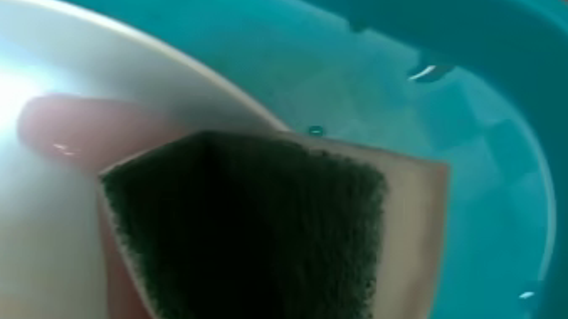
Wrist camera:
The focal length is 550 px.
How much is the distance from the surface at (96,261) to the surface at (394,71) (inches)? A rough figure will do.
around 3 inches

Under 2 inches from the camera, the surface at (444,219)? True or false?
false

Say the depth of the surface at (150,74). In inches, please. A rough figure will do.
around 4 inches

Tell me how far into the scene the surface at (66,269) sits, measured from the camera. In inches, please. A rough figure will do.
around 4 inches

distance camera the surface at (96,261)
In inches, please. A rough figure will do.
around 4 inches

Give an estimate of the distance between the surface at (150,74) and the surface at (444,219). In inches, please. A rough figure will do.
around 3 inches

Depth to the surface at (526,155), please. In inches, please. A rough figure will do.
around 5 inches

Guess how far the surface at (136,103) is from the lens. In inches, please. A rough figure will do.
around 4 inches

